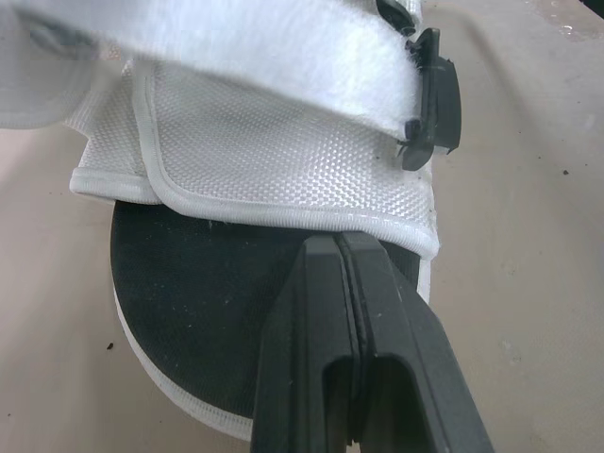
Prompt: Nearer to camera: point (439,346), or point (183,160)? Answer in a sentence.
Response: Point (439,346) is in front.

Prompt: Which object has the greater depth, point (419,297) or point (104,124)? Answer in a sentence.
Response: I'd go with point (104,124).

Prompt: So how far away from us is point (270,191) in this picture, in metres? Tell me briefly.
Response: Roughly 0.098 m from the viewpoint.

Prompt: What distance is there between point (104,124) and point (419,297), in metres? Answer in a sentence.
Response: It's about 0.103 m.

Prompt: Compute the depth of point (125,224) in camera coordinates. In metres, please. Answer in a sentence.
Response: The camera is 0.114 m from point (125,224).

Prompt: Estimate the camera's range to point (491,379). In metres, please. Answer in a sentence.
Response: I'd estimate 0.093 m.

